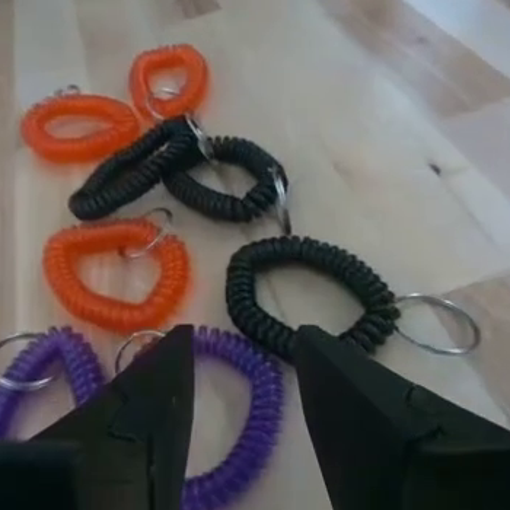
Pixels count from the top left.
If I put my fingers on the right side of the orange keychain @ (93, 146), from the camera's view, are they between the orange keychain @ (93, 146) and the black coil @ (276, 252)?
Yes.
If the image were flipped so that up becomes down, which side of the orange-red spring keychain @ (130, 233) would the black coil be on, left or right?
Right.
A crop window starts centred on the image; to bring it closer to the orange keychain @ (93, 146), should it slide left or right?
Left.
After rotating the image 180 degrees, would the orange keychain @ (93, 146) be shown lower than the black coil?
Yes.
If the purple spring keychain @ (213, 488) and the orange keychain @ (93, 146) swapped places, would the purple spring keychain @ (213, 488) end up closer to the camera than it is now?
No.
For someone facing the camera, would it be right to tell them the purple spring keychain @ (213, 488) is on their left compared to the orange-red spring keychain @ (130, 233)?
Yes.
